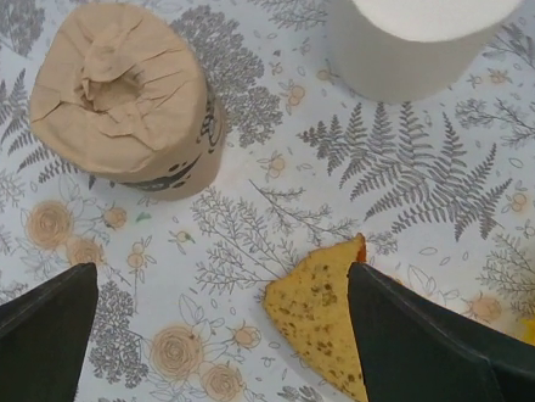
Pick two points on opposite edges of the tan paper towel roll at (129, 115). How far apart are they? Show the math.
True size ≈ 9.7 cm
Edge pixels: (107, 177), (163, 23)
Size in the image = √((163 - 107)² + (177 - 23)²) = 164 px
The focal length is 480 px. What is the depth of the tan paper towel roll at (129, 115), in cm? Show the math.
Distance = focal length × true size / size in the image = 480 × 9.7 / 164 = 28.4 cm
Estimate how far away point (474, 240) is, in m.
0.346
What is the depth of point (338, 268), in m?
0.332
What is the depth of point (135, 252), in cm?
37.9
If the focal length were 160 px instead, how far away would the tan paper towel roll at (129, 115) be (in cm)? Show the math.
Distance = focal length × true size / size in the image = 160 × 9.7 / 164 = 9.5 cm
